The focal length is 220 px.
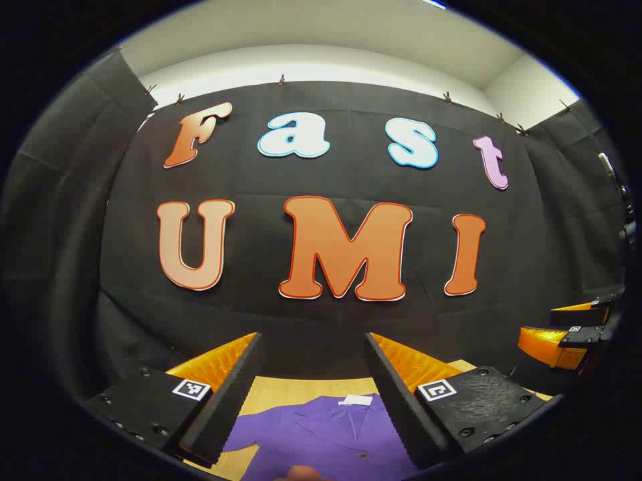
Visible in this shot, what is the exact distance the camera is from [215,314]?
641 mm

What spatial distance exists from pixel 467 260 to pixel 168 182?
48.13 inches

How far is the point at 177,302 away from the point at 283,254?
46.9cm

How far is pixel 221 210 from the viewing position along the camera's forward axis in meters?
0.65

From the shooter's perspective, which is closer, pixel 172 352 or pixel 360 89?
pixel 172 352

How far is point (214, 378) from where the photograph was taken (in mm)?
79

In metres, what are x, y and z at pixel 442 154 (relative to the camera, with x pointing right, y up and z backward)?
(0.490, 0.394, -0.697)

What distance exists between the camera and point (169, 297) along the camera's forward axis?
63.8 centimetres

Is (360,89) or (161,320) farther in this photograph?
(360,89)

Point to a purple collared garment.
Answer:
[329,431]

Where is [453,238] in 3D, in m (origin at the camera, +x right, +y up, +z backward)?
(0.486, 0.012, -0.676)

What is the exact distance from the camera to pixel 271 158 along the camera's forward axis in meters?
0.68

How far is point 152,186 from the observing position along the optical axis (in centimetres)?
67.0

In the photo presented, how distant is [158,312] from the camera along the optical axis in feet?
2.07

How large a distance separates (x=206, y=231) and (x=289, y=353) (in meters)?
0.56

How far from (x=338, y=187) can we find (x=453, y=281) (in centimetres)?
56.7

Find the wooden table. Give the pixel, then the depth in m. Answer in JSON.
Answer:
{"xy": [309, 386], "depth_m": 0.628}

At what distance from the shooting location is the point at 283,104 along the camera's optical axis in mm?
718
